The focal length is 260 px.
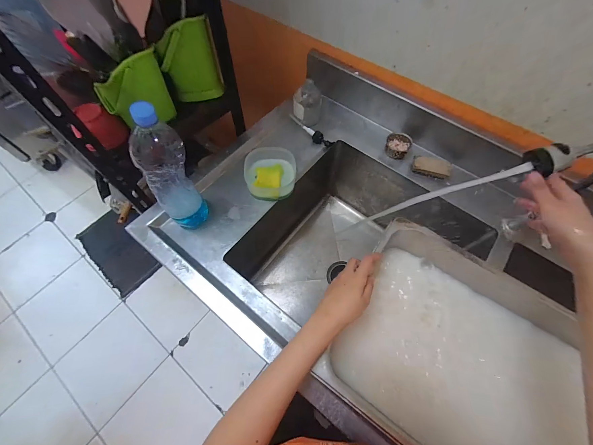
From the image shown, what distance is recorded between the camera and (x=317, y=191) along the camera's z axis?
3.210 ft

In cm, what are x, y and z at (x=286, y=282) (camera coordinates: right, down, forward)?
(-3.4, 20.6, 88.0)

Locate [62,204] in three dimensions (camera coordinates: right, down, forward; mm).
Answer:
(-1531, -120, 1675)

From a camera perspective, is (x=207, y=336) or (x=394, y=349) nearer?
(x=394, y=349)

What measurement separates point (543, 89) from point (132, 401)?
1.727 metres

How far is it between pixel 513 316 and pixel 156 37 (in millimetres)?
858

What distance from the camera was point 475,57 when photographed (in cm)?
57.1

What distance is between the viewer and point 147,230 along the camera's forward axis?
1.993 feet

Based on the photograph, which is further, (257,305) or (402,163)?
(402,163)

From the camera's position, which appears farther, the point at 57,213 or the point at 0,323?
the point at 57,213

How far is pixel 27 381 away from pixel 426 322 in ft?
5.580

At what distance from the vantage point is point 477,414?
41.8 cm

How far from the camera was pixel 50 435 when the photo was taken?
107.6 cm

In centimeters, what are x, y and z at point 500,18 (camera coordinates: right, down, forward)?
(39.5, -39.5, 49.5)

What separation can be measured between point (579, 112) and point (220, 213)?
0.799 meters

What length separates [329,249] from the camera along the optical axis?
3.054 ft

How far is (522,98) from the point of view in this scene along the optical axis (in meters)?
0.560

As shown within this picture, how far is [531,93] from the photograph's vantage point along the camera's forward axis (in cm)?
54.1

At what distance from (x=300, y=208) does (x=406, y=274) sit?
49.3cm

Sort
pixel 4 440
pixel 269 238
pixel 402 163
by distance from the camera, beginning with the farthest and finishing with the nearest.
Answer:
pixel 4 440
pixel 269 238
pixel 402 163

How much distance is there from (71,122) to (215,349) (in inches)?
44.18

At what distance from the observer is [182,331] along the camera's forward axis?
1.271 meters

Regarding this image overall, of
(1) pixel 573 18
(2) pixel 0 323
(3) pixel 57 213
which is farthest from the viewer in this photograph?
(3) pixel 57 213
